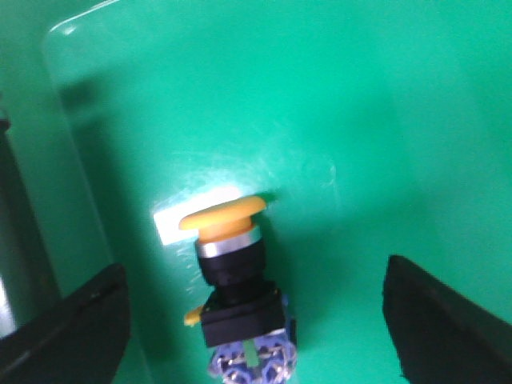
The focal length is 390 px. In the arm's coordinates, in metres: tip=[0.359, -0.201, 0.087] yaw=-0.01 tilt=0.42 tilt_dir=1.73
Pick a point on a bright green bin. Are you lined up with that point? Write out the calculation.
Bright green bin: pixel (362, 114)
Spot straight below the gripper: (273, 257)
Gap right in the image: about 0.043 m
Gap up in the image: about 0.067 m
Image right, in the arm's axes = (cos(yaw), sin(yaw)) = (cos(-0.01), sin(-0.01)) = (1.000, -0.010)
Image up, in the arm's axes = (-sin(yaw), cos(yaw)) = (0.010, 1.000)
Move = gap right * image right + gap up * image up = 0.043 * (1.000, -0.010) + 0.067 * (0.010, 1.000) = (0.044, 0.067) m
Goal = tip + move = (0.359, -0.201) + (0.044, 0.067) = (0.403, -0.134) m
Distance to move = sqrt(0.044^2 + 0.067^2) = 0.080 m
Lined up (within 0.02 m)? 0.080 >= 0.02, so no
